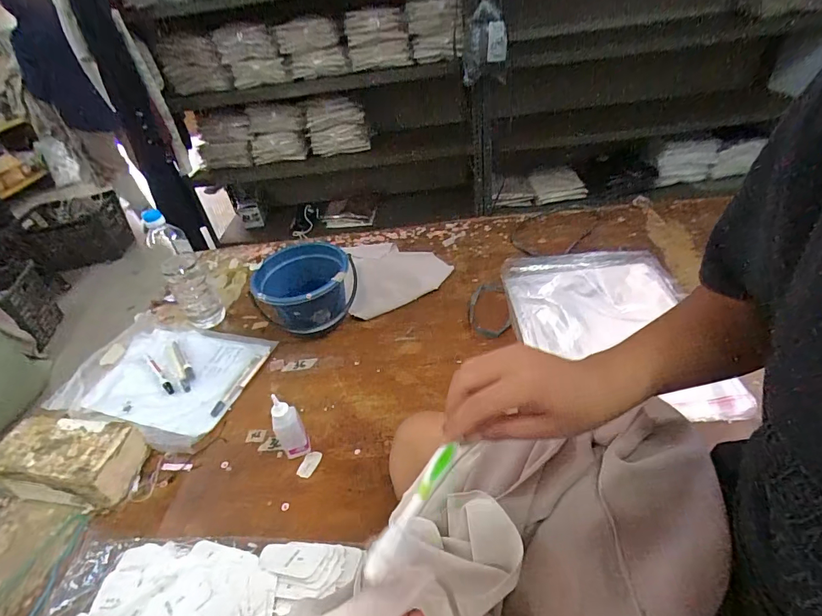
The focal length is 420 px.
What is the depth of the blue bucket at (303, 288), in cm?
88.3
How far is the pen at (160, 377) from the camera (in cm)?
83.6
